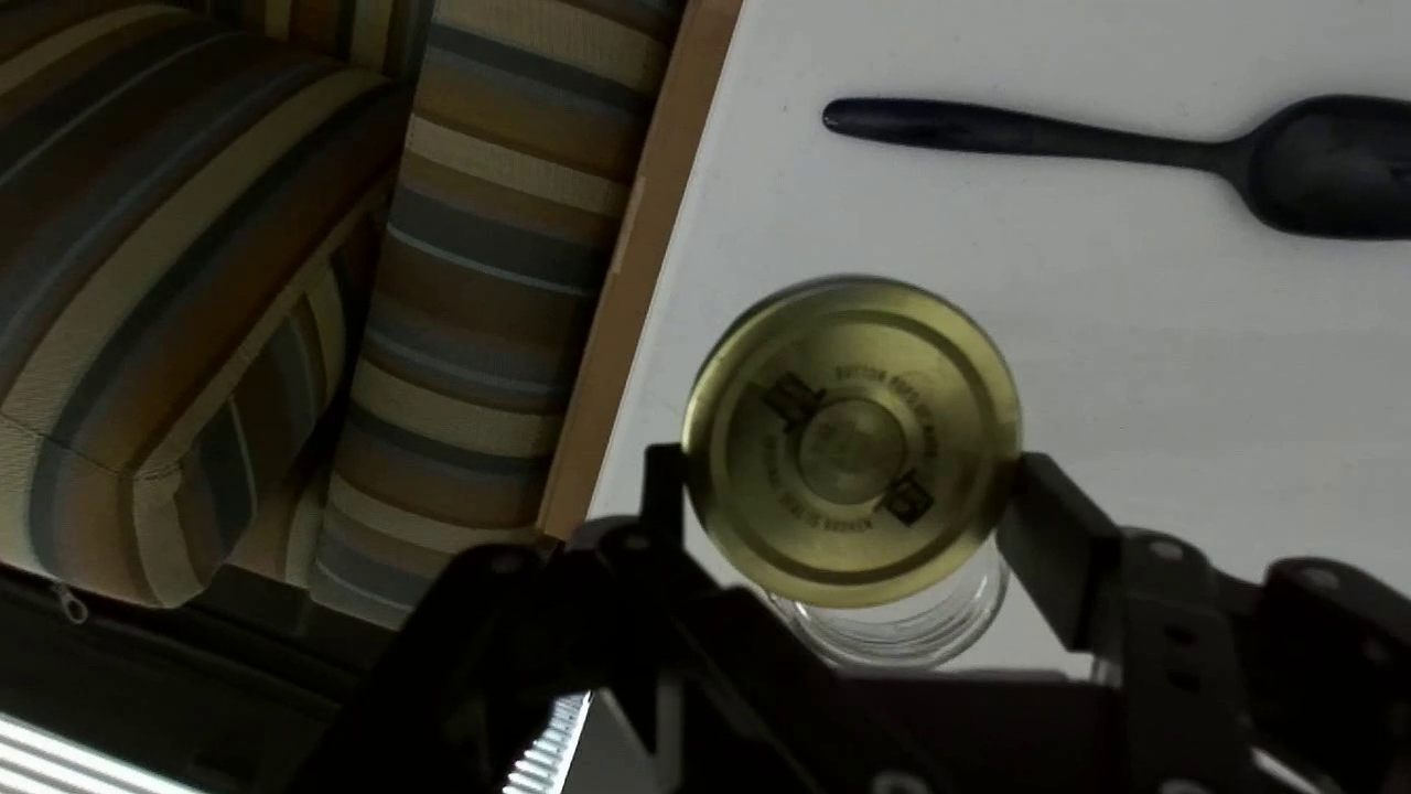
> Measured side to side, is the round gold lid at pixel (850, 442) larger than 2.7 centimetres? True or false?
True.
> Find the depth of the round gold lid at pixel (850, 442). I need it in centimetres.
15.8 centimetres.
